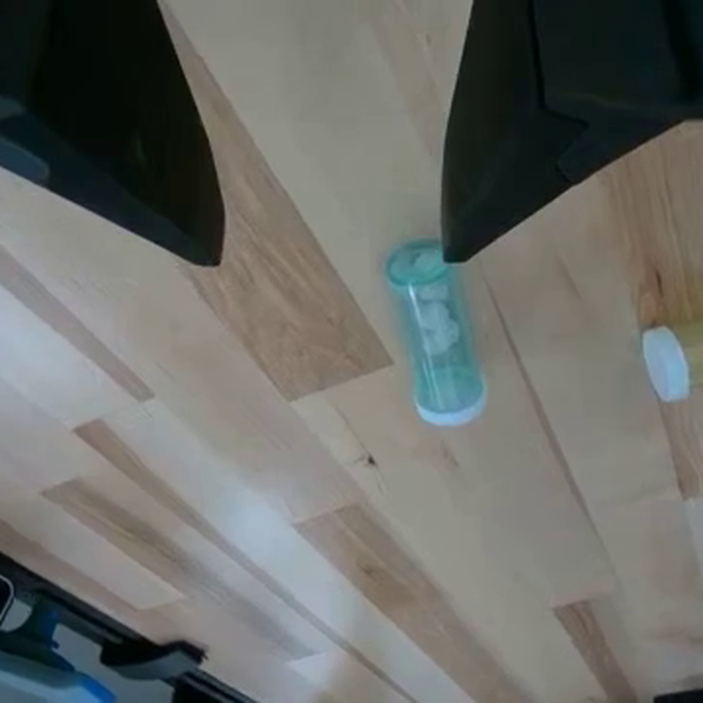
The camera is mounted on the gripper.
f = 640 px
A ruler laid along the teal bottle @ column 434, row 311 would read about sixty-five millimetres.
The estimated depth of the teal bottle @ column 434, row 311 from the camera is two hundred seven millimetres.
